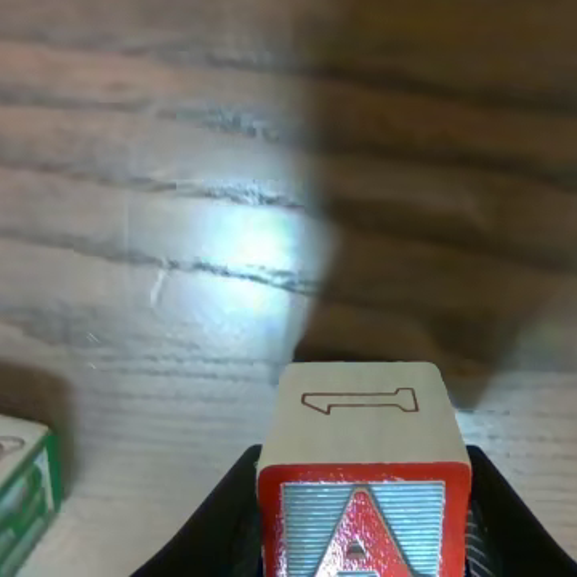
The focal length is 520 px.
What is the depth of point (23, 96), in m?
0.081
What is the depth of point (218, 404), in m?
0.108
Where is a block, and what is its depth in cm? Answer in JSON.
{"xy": [364, 459], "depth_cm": 7.7}
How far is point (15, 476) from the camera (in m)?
0.105
